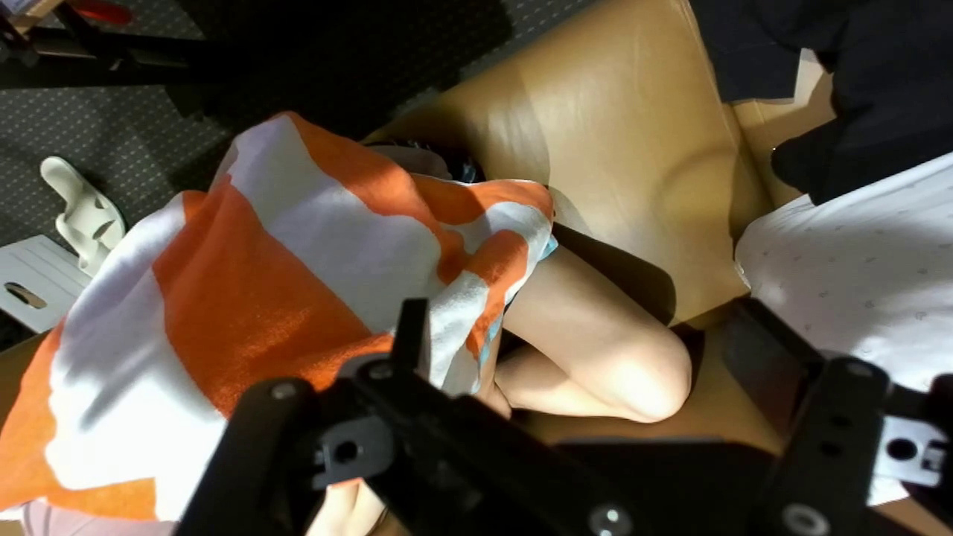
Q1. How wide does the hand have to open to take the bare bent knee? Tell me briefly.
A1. Probably around 10.5cm.

